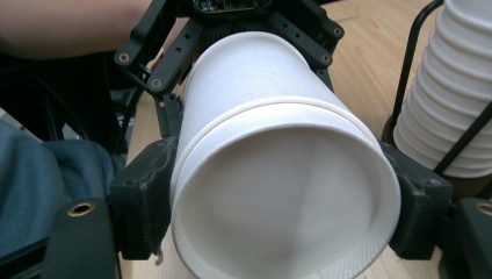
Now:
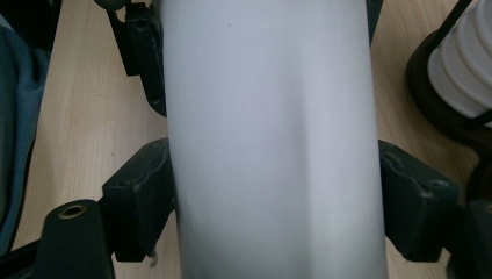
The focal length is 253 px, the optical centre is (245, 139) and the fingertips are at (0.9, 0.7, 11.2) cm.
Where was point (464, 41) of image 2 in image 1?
[413, 110]
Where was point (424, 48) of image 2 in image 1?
[389, 122]
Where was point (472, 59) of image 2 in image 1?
[421, 121]
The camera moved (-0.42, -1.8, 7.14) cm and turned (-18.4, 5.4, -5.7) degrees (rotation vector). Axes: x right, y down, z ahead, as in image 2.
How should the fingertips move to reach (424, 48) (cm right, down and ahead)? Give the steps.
In image 1: (389, 122)
Lens distortion: small
With the camera's turn undone = (389, 122) rotated by (18.4, -5.4, 5.7) degrees = (372, 53)
Parallax in x = 372 − 424 = -52 px
Pixels from centre = 372 − 245 = 127 px
Depth = (focal length × move right − pixels from centre × move ahead) / parallax = (253 × (-0.42) − 127 × 7.14) / (-52) = (-106.26 − 906.78) / (-52) = -1013.04 / (-52) = 19.5 cm
Right of the camera ≈ 14.0 cm
Down from the camera ≈ -7.0 cm
From the fingertips = (right, down, depth) − fingertips = (14.0, -7.0, 19.5) − (0.9, 0.7, 11.2) = (13.1, -7.7, 8.3) cm
Would the fingertips close on that exact spot? no
